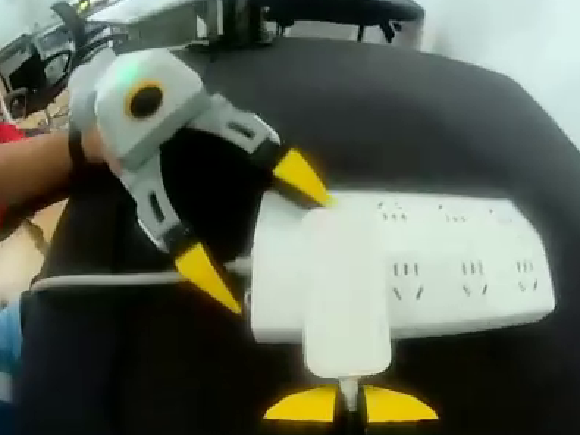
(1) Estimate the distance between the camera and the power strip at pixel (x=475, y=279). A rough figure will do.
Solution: approximately 16 cm
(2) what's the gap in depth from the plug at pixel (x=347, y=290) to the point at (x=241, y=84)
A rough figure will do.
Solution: approximately 26 cm
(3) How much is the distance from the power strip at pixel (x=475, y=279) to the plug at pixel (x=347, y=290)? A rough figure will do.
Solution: approximately 10 cm
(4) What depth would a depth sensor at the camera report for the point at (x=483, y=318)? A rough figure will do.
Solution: approximately 15 cm
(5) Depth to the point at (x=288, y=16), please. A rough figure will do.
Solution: approximately 105 cm
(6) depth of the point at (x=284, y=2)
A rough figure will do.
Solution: approximately 100 cm
